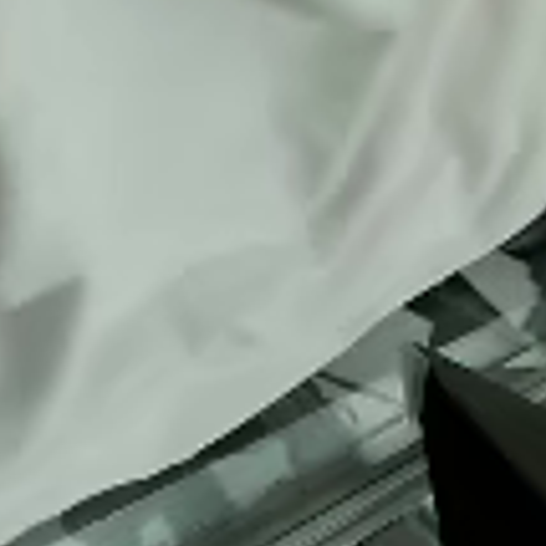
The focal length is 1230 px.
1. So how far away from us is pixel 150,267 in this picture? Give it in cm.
33.3 centimetres
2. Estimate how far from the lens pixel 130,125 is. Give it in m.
0.295 metres
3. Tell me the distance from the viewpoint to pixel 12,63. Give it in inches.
9.9 inches
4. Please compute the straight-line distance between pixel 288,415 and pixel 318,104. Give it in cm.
16.5 centimetres
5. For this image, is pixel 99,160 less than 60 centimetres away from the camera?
Yep
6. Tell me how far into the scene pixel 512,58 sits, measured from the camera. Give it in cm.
39.3 centimetres
